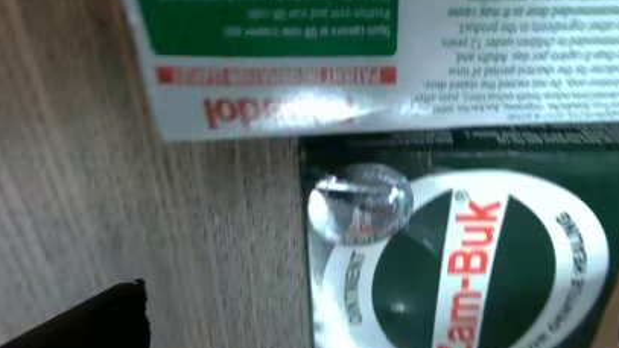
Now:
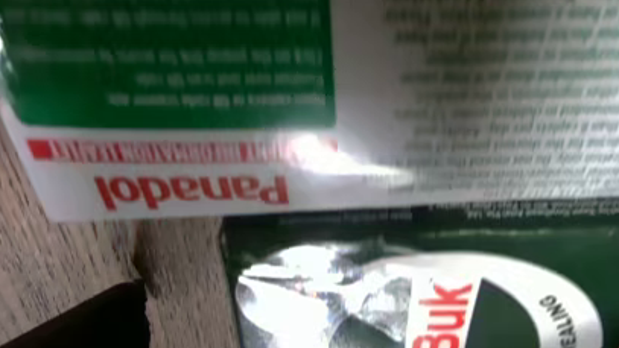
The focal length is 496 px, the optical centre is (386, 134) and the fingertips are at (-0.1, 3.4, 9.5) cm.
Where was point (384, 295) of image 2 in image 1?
[427, 211]
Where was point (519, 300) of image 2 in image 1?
[539, 217]
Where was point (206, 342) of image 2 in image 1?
[255, 284]
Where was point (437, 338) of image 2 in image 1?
[469, 253]
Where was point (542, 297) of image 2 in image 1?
[558, 213]
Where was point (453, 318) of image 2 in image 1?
[484, 234]
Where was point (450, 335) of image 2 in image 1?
[481, 250]
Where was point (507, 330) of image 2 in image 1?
[528, 247]
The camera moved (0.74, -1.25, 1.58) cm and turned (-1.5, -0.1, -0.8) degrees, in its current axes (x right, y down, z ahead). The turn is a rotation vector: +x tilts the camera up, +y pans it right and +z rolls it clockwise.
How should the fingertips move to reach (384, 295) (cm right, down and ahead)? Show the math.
Match in image 1: (427, 211)
Lens distortion: small
Corrected for the turn = (427, 211) rotated by (1.5, 0.1, 0.8) degrees = (427, 198)
Disparity in y = 198 - 295 = -97 px
Pixels from centre = 198 - 134 = 64 px
Depth = (focal length * move down - pixels from centre * move ahead) / disparity = (496 * (-1.25) - 64 * 1.58) / (-97) = (-620 - 101.12) / (-97) = -721.12 / (-97) = 7.4 cm
Right of the camera = (x - centre x) * depth / focal length = (384 - 386) * 7.4 / 496 = 0.0 cm
Down from the camera = (y - centre y) * depth / focal length = (295 - 134) * 7.4 / 496 = 2.4 cm
Offset = (right, down, depth) - fingertips = (0.0, 2.4, 7.4) - (-0.1, 3.4, 9.5) = (0.1, -1.0, -2.1) cm
Between the fingers? maybe
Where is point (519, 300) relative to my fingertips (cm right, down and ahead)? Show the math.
Match in image 1: (539, 217)
Lens distortion: small
Corrected for the turn = (539, 217) rotated by (1.5, 0.1, 0.8) degrees = (538, 206)
Disparity in y = 206 - 300 = -94 px
Pixels from centre = 206 - 134 = 72 px
Depth = (focal length * move down - pixels from centre * move ahead) / disparity = (496 * (-1.25) - 72 * 1.58) / (-94) = (-620 - 113.76) / (-94) = -733.76 / (-94) = 7.8 cm
Right of the camera = (x - centre x) * depth / focal length = (519 - 386) * 7.8 / 496 = 2.1 cm
Down from the camera = (y - centre y) * depth / focal length = (300 - 134) * 7.8 / 496 = 2.6 cm
Offset = (right, down, depth) - fingertips = (2.1, 2.6, 7.8) - (-0.1, 3.4, 9.5) = (2.2, -0.8, -1.7) cm
Between the fingers? maybe
